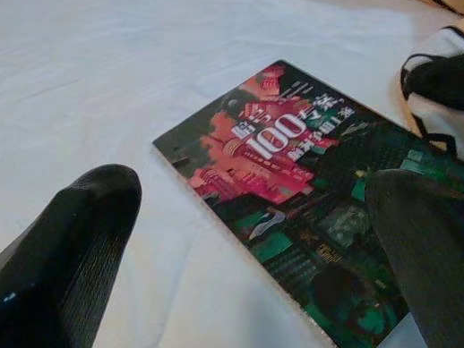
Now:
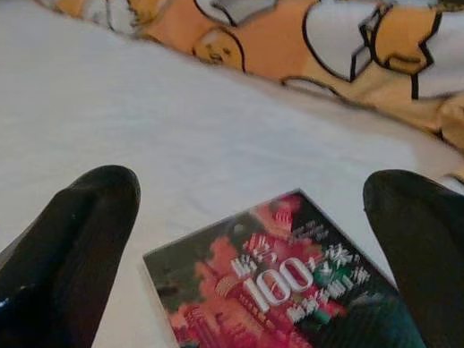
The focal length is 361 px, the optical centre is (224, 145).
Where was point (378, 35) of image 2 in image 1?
out of view
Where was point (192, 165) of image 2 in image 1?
[191, 58]
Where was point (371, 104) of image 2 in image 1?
out of view
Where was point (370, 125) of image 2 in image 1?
[368, 1]
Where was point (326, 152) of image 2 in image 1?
[322, 31]
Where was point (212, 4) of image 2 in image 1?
out of view
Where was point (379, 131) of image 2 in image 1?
[377, 5]
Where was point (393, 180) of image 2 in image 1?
on the gripper
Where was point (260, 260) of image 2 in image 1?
[257, 123]
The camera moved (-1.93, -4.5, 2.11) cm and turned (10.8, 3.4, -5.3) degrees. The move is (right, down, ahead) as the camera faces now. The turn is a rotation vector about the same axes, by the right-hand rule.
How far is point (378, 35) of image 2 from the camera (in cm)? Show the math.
Same point in image 1: out of view, so can't triangulate
Estimated depth ≈ 39.7 cm
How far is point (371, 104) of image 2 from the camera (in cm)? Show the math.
Same point in image 1: out of view, so can't triangulate
Estimated depth ≈ 40.3 cm
